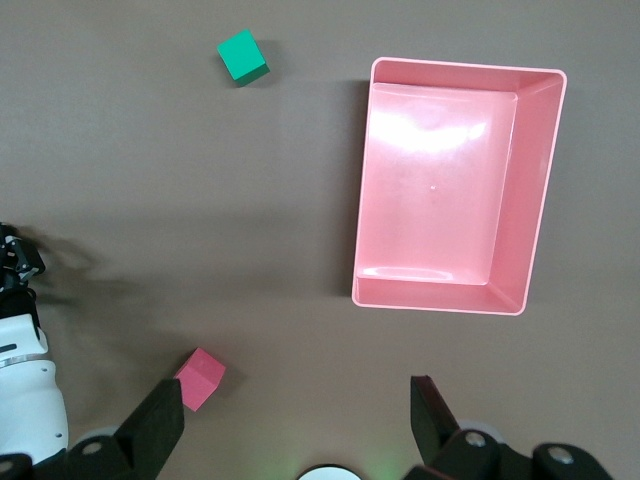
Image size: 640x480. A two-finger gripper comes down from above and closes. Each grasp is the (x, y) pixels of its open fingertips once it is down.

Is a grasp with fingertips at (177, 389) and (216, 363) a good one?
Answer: No

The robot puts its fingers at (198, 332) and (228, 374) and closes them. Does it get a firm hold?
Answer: No

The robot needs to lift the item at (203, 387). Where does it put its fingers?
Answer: [[177, 364], [227, 381]]

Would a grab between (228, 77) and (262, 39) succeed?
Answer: Yes

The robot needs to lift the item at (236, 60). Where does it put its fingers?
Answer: [[224, 72], [267, 47]]

